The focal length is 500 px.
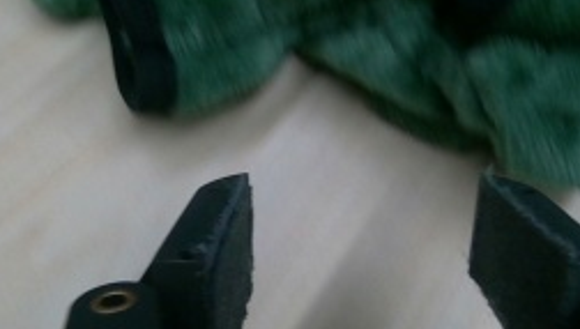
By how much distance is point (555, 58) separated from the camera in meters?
0.142

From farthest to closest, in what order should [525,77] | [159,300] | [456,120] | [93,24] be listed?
[93,24]
[456,120]
[525,77]
[159,300]

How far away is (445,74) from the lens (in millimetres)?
153

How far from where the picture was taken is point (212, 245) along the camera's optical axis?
7.6 centimetres

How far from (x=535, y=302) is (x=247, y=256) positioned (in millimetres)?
52

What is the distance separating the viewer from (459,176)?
0.535 ft

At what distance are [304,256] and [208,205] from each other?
6.6cm

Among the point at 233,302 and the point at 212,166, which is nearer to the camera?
the point at 233,302

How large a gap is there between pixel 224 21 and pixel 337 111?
49 millimetres

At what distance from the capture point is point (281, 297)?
143mm

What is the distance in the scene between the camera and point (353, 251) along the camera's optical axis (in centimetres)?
15.0

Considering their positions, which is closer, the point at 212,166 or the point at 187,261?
the point at 187,261

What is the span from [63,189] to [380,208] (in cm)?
10.1

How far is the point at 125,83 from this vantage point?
0.156 meters

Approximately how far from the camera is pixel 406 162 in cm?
16.6

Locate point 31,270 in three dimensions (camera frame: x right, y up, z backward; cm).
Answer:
(-7.5, -3.1, -14.9)

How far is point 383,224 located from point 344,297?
0.027m

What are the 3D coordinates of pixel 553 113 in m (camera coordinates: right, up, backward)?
(0.075, 0.014, -0.137)

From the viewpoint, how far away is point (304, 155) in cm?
16.8

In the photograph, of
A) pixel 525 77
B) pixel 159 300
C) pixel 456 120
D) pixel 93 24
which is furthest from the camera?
pixel 93 24

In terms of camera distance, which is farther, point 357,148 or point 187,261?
point 357,148

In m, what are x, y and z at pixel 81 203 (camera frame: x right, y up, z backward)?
(-0.065, -0.012, -0.159)

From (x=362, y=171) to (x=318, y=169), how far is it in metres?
0.014
